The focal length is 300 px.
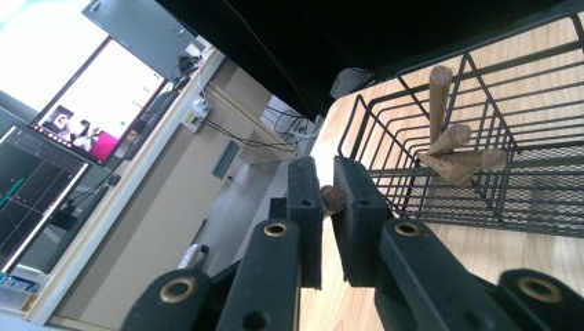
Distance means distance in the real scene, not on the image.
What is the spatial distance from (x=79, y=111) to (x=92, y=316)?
0.959 meters

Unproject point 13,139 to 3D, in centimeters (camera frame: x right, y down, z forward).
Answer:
(-126.7, -11.7, 134.4)

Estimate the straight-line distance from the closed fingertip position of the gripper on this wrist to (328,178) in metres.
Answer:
0.377

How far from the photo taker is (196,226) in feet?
4.830

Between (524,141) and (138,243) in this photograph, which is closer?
(524,141)

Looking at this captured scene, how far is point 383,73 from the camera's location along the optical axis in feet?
5.069

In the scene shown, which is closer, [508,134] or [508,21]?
[508,134]

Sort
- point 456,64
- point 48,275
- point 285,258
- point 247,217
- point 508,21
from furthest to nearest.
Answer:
point 247,217
point 48,275
point 508,21
point 456,64
point 285,258

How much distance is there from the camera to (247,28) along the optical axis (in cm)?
128.7

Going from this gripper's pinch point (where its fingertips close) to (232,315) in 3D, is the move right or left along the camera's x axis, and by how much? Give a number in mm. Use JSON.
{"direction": "left", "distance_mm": 19}

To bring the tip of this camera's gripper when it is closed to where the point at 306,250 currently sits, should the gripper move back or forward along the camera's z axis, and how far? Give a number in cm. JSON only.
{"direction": "back", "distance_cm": 3.5}

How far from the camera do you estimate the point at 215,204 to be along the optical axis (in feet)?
7.477

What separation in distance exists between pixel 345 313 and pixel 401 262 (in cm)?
30.6

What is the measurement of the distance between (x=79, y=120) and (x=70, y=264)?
0.722 metres

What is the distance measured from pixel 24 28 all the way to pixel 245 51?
104.47 inches

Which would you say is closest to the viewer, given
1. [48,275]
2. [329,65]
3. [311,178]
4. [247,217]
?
[311,178]

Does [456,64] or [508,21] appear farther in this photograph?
[508,21]

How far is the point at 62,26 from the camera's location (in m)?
2.837

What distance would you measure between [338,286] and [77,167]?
1.608m

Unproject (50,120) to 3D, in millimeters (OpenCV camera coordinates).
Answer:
(-1152, -214, 1408)

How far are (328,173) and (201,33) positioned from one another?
1.030 meters

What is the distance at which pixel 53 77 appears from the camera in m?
2.811

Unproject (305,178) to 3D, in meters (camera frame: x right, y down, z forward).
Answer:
(0.004, 0.004, 0.092)

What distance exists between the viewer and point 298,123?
6.661ft

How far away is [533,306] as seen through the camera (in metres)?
0.050

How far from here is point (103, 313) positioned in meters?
1.204

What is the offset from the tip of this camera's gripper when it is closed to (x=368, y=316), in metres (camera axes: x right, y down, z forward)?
(0.069, 0.148, 0.194)
